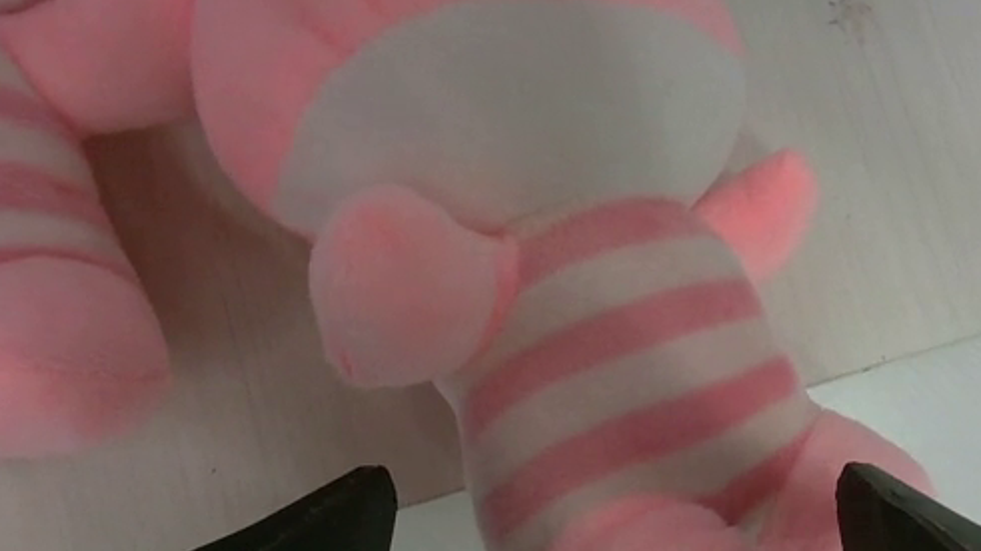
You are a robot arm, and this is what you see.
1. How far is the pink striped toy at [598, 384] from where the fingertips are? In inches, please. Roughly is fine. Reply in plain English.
Distance from the fingertips to the pink striped toy at [598, 384]: 1 inch.
